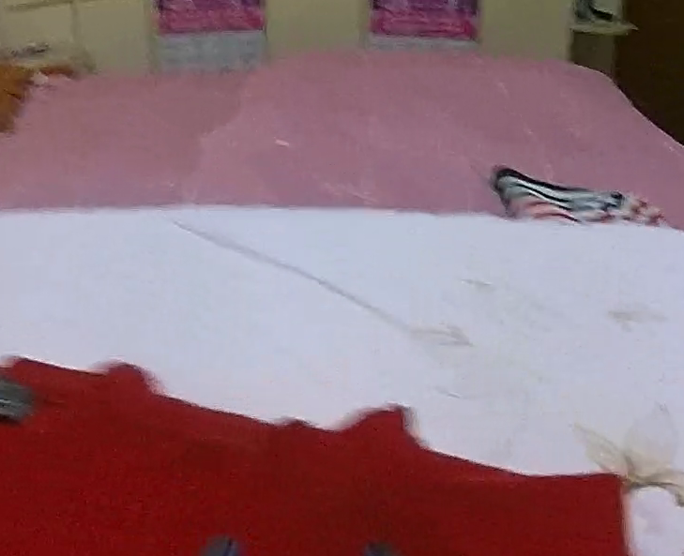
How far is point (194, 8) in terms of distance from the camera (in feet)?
7.647

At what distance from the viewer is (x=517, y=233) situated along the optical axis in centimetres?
39.0

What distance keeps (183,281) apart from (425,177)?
0.770 metres

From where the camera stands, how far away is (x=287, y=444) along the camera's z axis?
0.207 m

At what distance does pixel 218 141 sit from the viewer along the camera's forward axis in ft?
4.059

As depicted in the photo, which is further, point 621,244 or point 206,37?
point 206,37

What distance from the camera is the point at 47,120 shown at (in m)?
1.638

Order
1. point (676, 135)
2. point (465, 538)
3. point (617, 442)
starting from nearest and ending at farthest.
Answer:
point (465, 538) < point (617, 442) < point (676, 135)

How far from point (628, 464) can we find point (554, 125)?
3.992ft

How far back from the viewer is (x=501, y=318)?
12.46 inches

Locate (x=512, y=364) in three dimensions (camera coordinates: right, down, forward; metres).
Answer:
(0.072, 0.035, 0.287)

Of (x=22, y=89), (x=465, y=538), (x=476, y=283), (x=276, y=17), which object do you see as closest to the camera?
(x=465, y=538)

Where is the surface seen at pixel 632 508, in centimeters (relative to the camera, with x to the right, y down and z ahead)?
(10.2, 7.6, 21.8)

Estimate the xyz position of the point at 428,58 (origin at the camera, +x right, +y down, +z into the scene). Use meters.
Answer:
(0.236, -0.604, 1.839)

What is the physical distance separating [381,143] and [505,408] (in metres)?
0.977

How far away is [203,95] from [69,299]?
59.23 inches

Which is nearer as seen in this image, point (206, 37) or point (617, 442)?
point (617, 442)

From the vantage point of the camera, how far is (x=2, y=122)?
1619 millimetres

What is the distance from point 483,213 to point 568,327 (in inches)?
26.50

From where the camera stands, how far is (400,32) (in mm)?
2389

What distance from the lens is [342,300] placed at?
32.5 cm

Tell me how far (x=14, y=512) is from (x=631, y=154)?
1273 mm
